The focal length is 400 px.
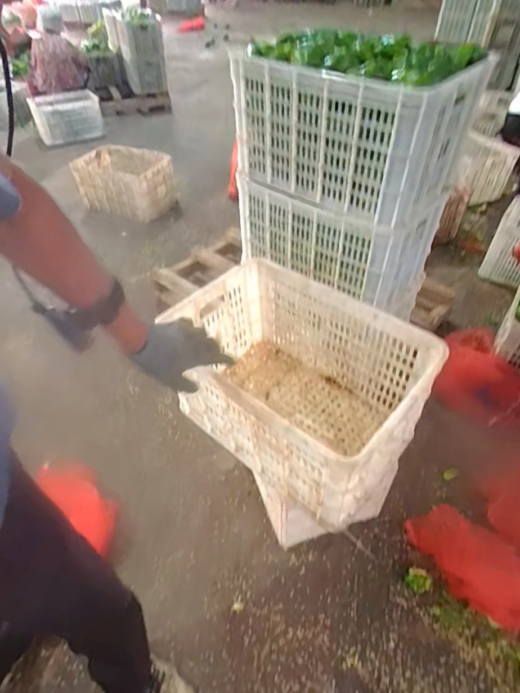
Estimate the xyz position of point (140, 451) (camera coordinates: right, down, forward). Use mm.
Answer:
(-386, 340, 1303)

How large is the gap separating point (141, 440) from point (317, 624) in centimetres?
73.4

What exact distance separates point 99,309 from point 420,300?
4.691 ft

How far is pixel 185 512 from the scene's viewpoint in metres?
1.171

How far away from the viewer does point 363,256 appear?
1000 mm

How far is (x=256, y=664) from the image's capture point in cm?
91.0

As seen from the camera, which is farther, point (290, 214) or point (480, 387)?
point (480, 387)

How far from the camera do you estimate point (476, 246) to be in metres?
1.951

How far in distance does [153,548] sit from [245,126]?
1.135m

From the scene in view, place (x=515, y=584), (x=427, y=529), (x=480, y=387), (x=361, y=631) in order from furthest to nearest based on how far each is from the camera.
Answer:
(x=480, y=387) → (x=427, y=529) → (x=361, y=631) → (x=515, y=584)

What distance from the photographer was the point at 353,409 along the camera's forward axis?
1.004 metres

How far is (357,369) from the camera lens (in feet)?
3.309

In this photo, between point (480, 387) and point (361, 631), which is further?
point (480, 387)

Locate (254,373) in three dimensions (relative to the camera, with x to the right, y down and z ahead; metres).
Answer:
(-0.016, 0.072, 1.089)

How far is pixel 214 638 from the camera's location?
3.097 feet

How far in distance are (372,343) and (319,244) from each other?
0.298 metres

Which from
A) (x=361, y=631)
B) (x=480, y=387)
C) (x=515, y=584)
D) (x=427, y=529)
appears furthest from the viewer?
(x=480, y=387)

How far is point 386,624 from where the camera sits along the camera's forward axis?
38.06 inches

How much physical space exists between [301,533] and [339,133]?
0.964 metres

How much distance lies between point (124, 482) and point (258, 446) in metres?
0.629

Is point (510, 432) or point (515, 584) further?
point (510, 432)

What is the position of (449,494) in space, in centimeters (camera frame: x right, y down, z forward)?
(55.8, 43.6, 118.1)

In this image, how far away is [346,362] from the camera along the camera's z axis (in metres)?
1.021
